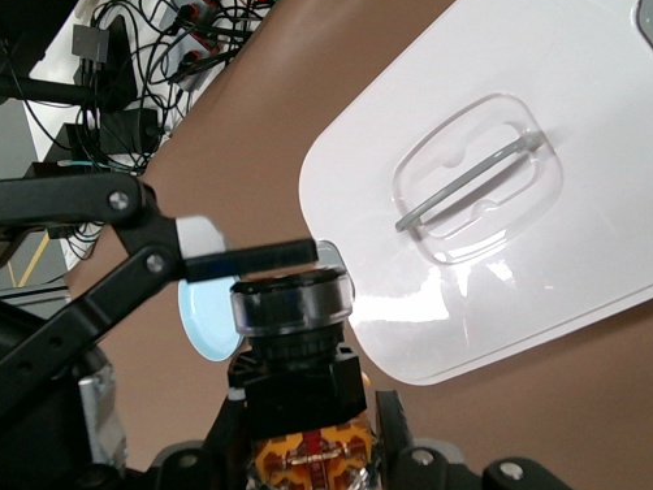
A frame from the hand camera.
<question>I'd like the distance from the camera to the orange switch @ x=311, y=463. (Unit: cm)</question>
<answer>~14.3 centimeters.</answer>
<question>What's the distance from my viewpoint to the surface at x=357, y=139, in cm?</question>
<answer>~42.1 centimeters.</answer>
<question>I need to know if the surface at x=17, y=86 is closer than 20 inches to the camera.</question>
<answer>No.</answer>
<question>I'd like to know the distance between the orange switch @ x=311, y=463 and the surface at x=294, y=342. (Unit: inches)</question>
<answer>~1.3 inches.</answer>
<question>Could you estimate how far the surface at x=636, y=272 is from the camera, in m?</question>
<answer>~0.286 meters.</answer>
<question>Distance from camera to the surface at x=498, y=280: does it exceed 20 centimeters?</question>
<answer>Yes.</answer>
